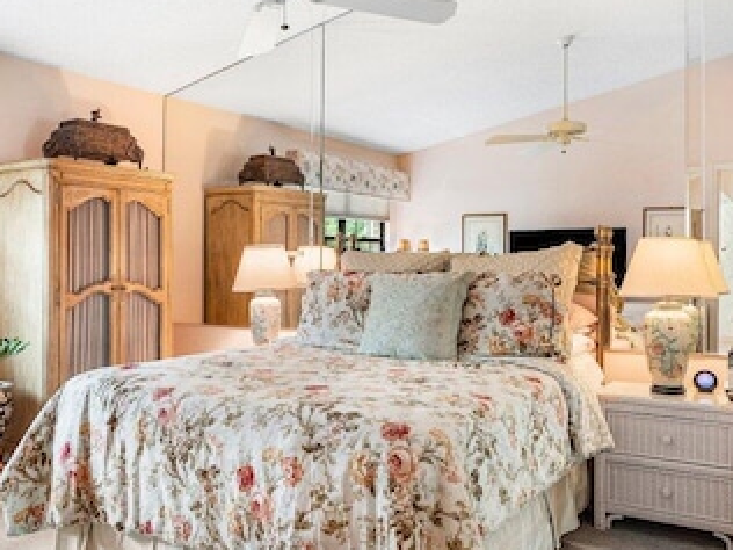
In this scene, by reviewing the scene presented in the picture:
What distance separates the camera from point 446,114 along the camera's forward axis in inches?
168

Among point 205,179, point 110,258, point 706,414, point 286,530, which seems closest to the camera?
point 286,530

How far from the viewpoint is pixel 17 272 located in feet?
13.1

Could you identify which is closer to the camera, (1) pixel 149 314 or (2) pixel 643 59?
(2) pixel 643 59

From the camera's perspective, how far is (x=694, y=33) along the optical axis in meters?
3.64

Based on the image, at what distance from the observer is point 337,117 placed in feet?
15.0

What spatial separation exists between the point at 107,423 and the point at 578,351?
6.78 feet

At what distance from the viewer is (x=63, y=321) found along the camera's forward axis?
3.97 meters

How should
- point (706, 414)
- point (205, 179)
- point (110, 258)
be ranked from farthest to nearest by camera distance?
1. point (205, 179)
2. point (110, 258)
3. point (706, 414)

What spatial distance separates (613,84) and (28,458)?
10.3 ft

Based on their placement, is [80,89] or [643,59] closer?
[643,59]

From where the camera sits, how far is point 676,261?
335 cm

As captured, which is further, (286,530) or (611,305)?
(611,305)

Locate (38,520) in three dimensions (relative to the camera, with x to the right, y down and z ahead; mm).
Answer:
(-1219, 909, 2714)

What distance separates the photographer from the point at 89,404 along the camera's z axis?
2641mm

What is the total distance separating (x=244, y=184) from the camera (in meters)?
4.89

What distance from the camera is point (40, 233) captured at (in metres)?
3.87

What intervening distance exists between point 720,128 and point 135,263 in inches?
125

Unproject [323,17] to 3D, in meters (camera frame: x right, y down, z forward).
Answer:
(-0.27, -1.55, 4.48)

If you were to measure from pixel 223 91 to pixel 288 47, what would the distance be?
0.56 meters

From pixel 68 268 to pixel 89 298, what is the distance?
0.77 feet

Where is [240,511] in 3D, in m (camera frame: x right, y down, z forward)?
(-0.39, 0.72, 2.27)

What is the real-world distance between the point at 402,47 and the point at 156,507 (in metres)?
3.00
